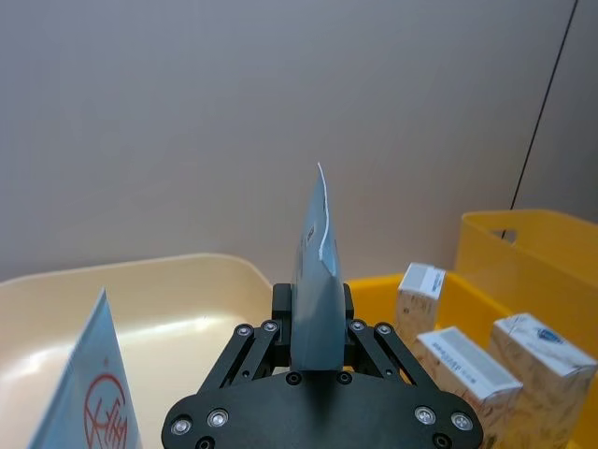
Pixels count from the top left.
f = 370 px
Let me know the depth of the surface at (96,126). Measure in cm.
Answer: The surface at (96,126) sits 31.4 cm from the camera.
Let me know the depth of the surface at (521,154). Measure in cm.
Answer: The surface at (521,154) sits 54.7 cm from the camera.
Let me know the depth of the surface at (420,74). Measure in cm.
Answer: The surface at (420,74) sits 42.4 cm from the camera.
